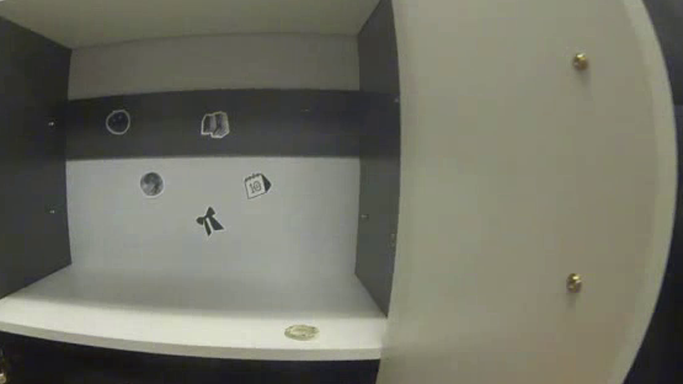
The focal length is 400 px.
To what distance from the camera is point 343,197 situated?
630 millimetres

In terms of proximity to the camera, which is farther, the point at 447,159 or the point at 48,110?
the point at 48,110

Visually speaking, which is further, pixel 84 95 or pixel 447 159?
pixel 84 95

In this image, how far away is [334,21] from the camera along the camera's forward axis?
54.7 centimetres

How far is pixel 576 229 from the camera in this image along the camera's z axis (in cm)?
15.3

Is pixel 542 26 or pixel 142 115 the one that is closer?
pixel 542 26

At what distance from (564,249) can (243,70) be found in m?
0.558

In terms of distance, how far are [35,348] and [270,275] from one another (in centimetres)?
38.2

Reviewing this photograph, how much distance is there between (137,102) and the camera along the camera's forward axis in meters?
0.562

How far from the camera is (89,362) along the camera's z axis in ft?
1.556

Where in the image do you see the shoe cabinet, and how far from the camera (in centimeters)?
[192,323], 36.6 centimeters

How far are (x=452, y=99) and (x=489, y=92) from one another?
46mm

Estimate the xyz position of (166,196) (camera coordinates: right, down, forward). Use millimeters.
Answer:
(-275, 4, 579)

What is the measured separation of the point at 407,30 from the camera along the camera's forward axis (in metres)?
0.327

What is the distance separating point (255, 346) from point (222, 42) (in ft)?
1.713

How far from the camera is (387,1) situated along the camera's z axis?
44.4 cm

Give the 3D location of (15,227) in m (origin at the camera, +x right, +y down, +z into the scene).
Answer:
(-0.429, 0.043, 0.389)

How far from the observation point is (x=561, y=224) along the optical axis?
6.44 inches
